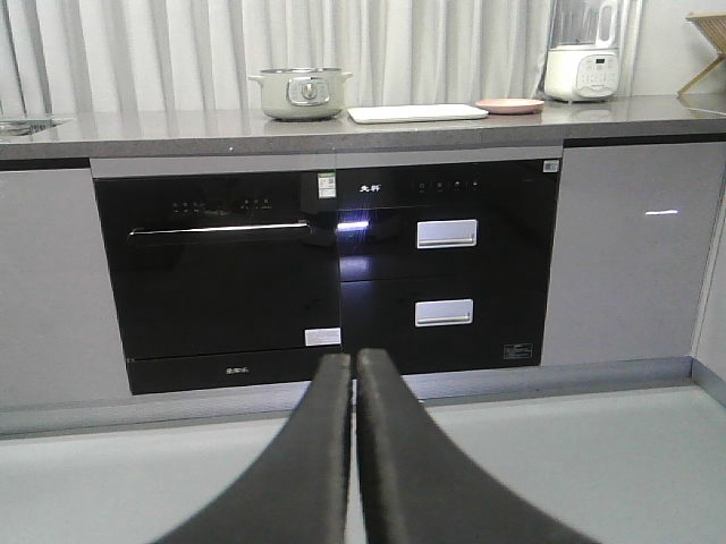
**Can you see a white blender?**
Yep

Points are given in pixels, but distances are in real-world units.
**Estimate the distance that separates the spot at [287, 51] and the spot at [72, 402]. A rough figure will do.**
~131 centimeters

